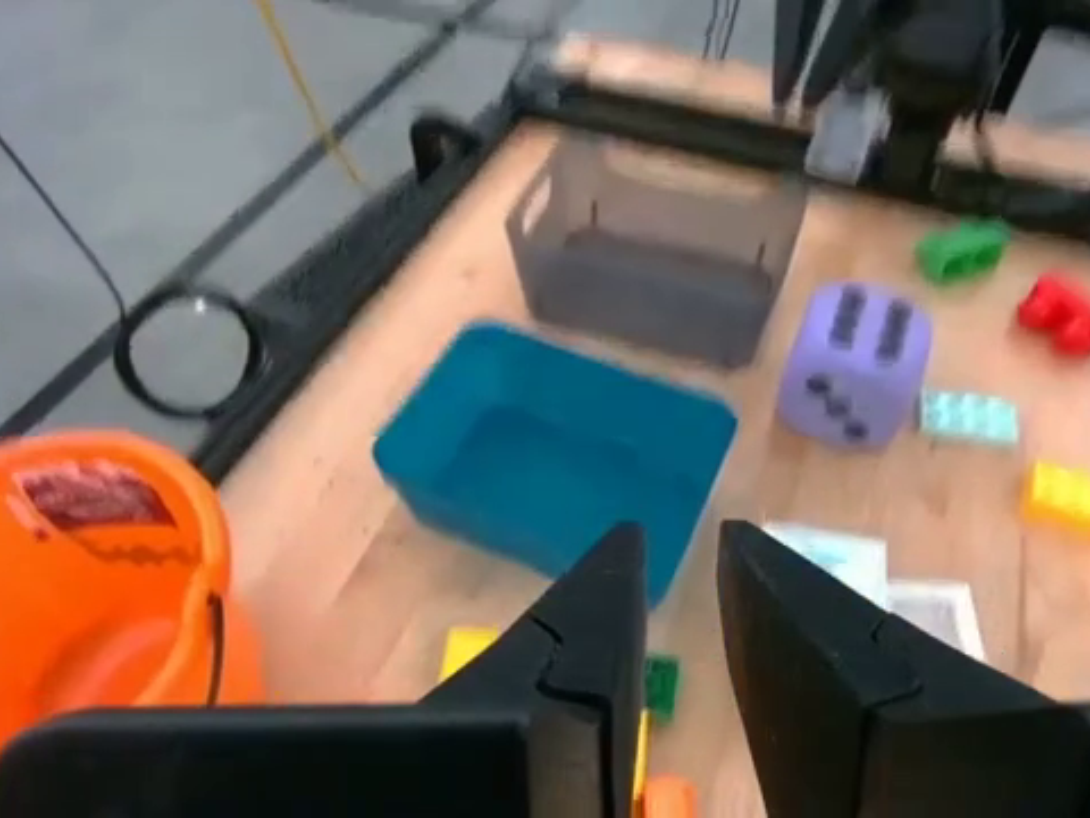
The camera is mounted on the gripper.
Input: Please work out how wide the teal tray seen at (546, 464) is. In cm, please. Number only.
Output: 13.1
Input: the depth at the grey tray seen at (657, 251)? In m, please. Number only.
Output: 0.611
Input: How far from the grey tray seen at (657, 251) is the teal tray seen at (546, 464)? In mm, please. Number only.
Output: 227
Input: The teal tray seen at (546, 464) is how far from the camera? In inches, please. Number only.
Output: 19.0
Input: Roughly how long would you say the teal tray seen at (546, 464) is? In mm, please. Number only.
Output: 190
